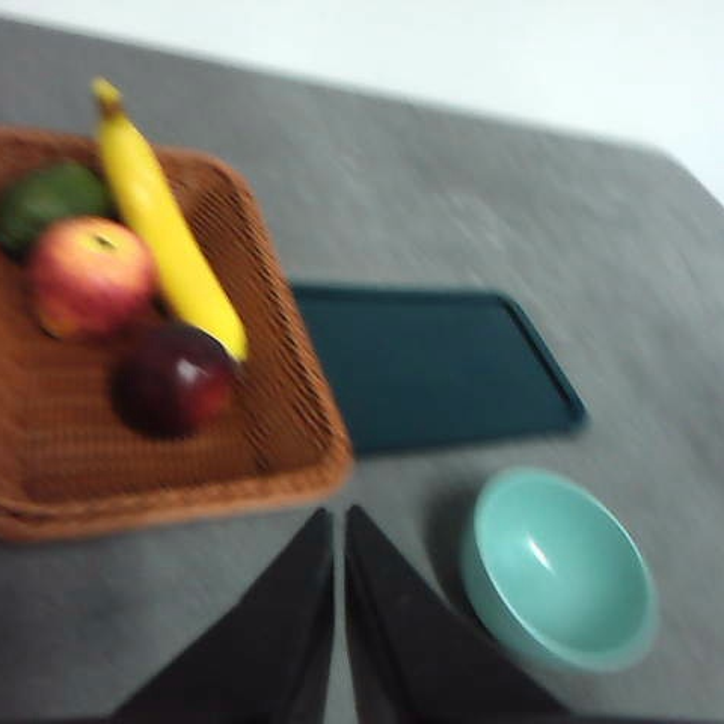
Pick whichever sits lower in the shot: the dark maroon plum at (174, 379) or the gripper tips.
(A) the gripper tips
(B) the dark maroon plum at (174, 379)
A
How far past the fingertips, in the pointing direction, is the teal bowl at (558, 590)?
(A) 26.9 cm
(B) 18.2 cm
A
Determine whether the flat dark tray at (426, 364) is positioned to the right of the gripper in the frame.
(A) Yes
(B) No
A
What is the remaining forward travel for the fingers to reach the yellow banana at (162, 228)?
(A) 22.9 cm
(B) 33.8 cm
B
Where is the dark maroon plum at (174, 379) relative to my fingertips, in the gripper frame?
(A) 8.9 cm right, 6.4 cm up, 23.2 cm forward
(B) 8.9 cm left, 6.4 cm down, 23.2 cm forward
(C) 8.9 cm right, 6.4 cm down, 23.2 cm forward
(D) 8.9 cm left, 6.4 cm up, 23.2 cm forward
B
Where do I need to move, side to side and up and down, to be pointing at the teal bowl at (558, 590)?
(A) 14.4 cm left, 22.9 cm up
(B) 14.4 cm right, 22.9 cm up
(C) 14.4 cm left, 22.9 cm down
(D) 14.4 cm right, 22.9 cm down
D
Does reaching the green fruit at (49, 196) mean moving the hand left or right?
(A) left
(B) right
A
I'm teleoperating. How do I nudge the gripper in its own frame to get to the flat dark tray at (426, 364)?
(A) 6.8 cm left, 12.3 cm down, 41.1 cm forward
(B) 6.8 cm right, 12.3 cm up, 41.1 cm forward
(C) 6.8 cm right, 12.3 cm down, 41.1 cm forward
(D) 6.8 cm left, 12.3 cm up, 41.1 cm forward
C
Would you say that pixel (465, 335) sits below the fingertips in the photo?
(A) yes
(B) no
B
